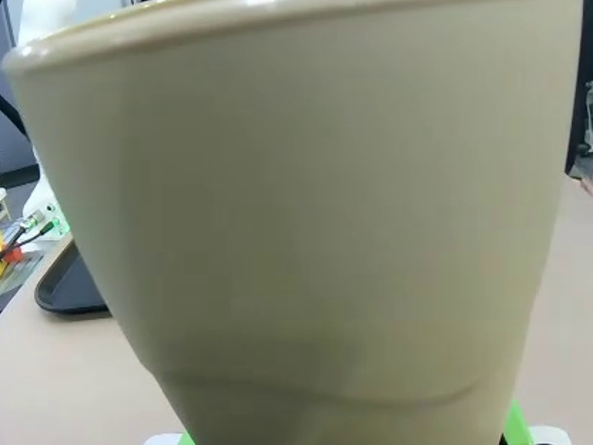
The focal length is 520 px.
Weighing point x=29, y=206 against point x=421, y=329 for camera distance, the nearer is point x=421, y=329.
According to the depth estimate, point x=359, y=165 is 52 millimeters from the camera.
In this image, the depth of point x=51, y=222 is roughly 920 millimeters.
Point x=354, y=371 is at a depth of 68 millimeters.
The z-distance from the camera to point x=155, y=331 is 71 millimeters.
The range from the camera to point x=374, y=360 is 66 millimeters.
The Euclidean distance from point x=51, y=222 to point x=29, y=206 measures 78 millimeters.
